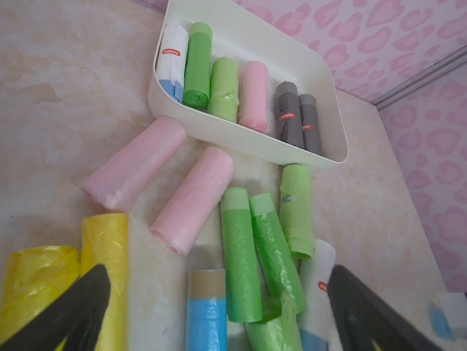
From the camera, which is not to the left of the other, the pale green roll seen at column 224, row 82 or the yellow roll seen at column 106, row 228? the pale green roll
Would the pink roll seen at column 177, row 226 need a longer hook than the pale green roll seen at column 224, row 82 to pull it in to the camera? no
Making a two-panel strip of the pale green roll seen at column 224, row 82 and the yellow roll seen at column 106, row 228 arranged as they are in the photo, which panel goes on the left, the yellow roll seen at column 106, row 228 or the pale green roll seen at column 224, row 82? the yellow roll
